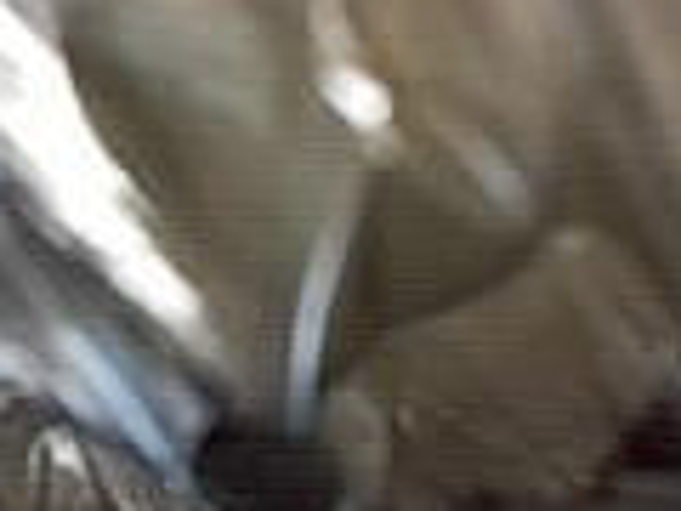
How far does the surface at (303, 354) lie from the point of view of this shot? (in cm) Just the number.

13

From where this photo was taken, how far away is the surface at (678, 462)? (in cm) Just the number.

14

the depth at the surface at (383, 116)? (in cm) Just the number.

13

